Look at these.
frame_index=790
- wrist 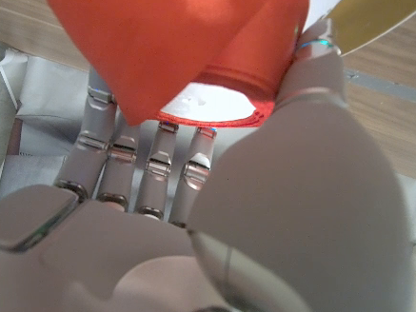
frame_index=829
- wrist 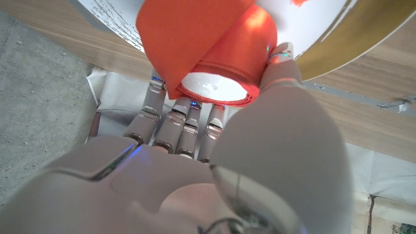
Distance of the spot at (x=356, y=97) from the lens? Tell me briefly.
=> Approximately 19.3 cm.
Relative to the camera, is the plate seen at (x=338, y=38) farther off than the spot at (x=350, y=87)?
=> No.
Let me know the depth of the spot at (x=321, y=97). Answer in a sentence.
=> I'd estimate 22.2 cm.
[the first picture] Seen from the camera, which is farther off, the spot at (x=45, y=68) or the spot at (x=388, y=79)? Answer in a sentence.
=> I think the spot at (x=45, y=68).
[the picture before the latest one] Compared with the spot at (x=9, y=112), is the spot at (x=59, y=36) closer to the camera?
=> Yes.
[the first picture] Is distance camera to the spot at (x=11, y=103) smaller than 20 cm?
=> No.
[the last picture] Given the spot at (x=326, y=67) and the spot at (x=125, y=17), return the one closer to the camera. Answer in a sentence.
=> The spot at (x=326, y=67) is the nearer one.
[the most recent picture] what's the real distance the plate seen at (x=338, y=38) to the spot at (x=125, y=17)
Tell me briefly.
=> 21.1 cm or so.
